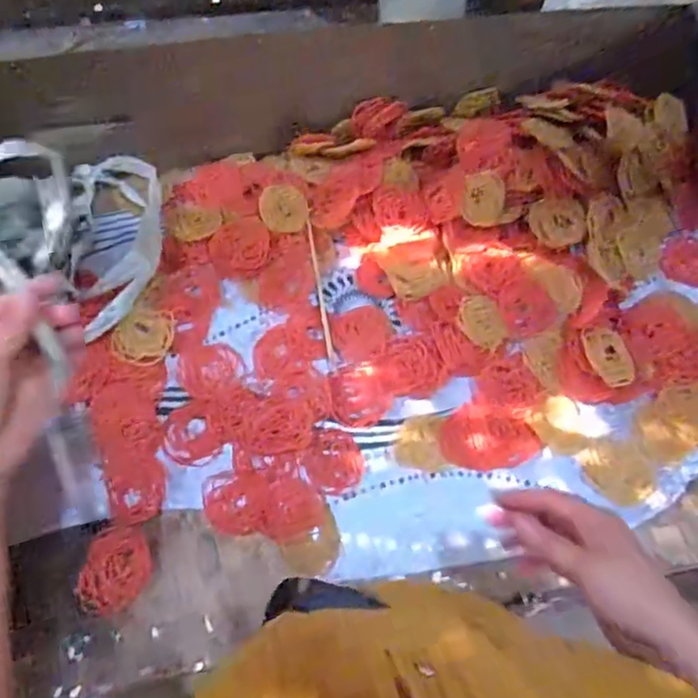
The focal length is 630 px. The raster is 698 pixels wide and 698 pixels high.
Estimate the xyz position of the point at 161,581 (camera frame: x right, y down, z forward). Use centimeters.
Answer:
(-16.8, 20.5, 57.5)

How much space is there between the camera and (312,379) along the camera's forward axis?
66.0 centimetres

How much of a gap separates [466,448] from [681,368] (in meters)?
0.245

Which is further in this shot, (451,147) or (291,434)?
(451,147)

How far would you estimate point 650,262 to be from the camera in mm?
752

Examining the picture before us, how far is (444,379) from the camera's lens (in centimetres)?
66.4

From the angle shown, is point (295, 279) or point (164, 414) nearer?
point (164, 414)

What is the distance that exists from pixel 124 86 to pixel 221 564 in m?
0.570

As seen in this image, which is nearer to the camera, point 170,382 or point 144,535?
point 144,535

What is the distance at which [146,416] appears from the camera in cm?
62.4

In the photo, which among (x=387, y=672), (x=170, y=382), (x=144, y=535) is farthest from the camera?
(x=170, y=382)

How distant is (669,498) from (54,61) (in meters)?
0.800

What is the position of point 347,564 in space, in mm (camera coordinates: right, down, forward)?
(-3, 194, 595)

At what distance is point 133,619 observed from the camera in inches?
21.99

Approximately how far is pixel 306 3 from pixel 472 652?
73.3 centimetres

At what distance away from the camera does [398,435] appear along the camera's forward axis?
64.4cm

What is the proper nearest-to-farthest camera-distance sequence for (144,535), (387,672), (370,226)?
1. (387,672)
2. (144,535)
3. (370,226)

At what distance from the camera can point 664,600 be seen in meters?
0.424

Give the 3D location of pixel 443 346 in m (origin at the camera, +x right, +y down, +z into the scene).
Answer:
(0.098, -0.004, 0.673)

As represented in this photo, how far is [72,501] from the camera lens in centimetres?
55.8

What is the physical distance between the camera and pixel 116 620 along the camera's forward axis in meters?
0.556

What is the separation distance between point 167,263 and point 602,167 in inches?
20.21

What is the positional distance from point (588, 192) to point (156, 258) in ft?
1.618
